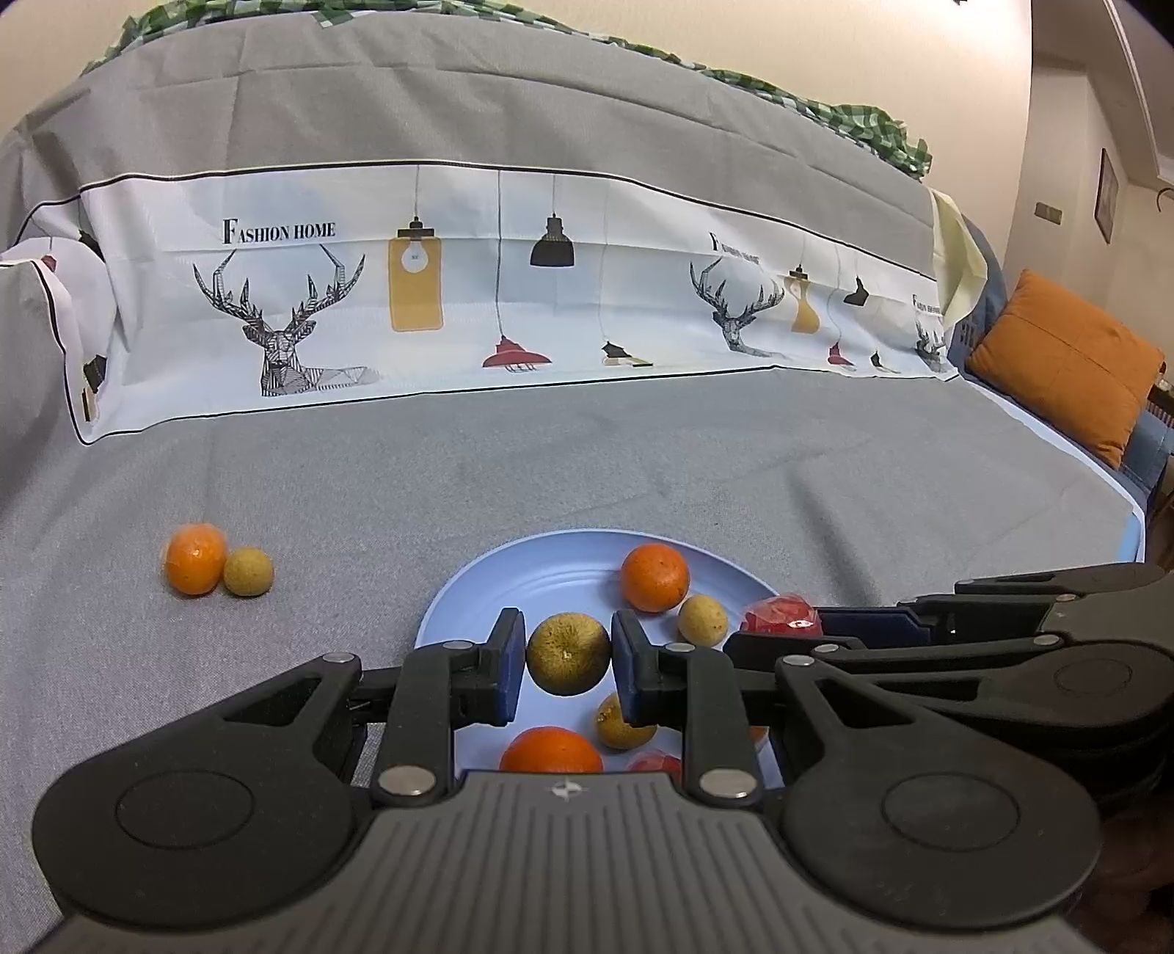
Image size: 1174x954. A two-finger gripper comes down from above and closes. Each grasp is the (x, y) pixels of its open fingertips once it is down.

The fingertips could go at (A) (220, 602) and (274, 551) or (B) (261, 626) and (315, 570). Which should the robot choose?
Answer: A

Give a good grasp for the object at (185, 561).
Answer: [[172, 605], [241, 541]]

